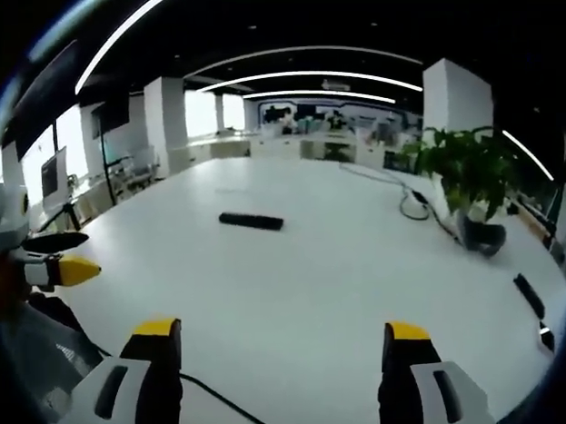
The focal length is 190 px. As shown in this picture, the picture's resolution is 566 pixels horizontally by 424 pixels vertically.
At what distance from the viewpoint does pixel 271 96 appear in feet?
15.995

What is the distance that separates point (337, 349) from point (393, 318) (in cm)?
9.3

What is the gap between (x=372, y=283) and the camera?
26.0 centimetres

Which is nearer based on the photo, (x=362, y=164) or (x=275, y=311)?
(x=275, y=311)

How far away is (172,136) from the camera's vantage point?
3.292 m

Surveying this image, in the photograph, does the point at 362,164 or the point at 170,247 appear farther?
the point at 362,164

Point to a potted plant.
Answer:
(471, 178)

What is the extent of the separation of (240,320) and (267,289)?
6.3cm

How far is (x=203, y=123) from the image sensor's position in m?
4.227

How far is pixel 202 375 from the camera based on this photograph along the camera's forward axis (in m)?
0.136

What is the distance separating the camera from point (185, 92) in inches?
135.63

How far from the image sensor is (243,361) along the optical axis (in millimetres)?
158

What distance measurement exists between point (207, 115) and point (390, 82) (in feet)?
15.503

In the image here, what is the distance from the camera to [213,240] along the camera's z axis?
37.0cm

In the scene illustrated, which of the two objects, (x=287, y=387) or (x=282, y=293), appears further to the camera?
(x=282, y=293)

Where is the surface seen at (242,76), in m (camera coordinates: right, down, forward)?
(-0.987, -3.398, 3.824)

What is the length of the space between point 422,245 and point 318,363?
0.344m

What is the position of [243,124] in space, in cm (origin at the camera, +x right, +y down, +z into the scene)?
(-120.5, -269.8, 537.3)
